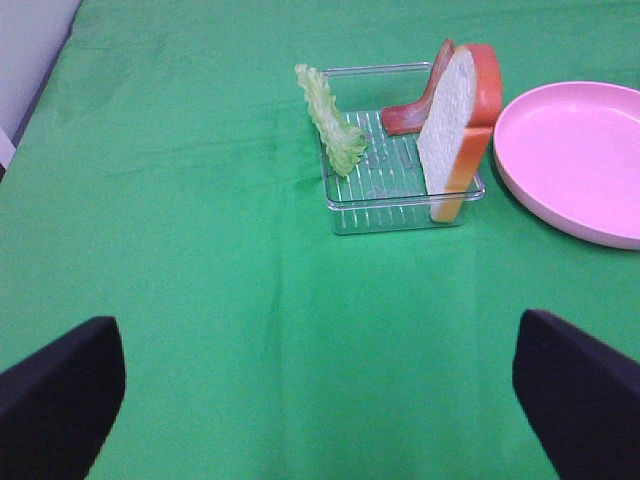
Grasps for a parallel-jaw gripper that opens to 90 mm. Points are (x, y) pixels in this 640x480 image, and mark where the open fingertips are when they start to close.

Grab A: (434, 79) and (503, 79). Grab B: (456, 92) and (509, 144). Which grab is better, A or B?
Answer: A

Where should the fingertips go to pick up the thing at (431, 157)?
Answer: [[429, 102], [515, 81]]

